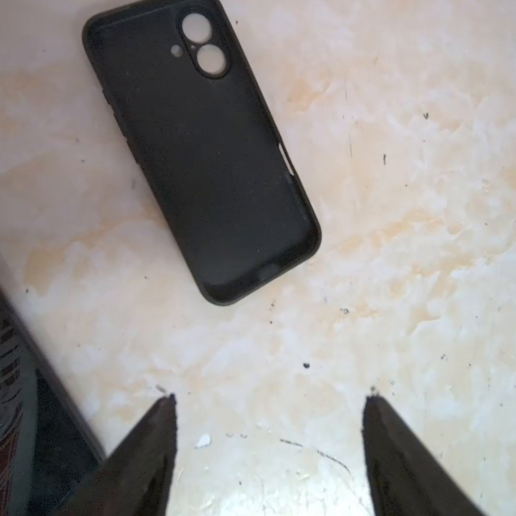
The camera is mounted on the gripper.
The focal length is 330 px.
The black rubbery phone case measures 7.6 cm across.
